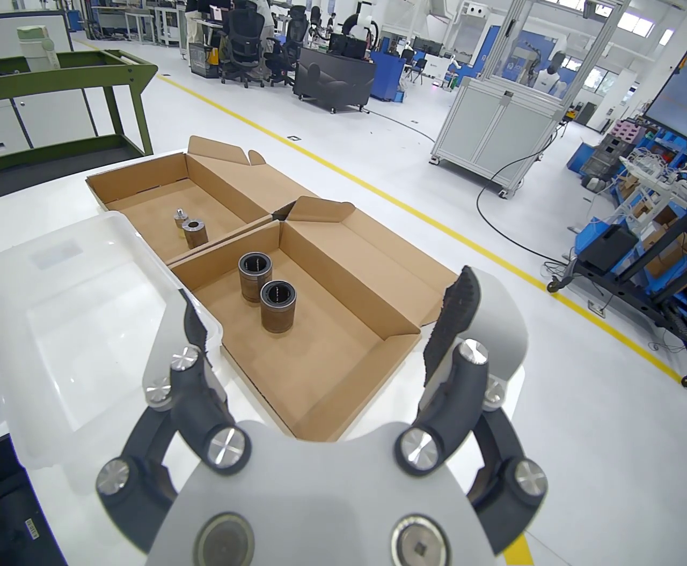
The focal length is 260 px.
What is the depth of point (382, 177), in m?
2.360
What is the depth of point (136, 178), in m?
0.555
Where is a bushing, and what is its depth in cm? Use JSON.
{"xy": [192, 235], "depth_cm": 46.3}
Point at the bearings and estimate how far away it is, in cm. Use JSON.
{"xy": [257, 275], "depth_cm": 39.2}
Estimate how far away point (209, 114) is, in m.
2.596
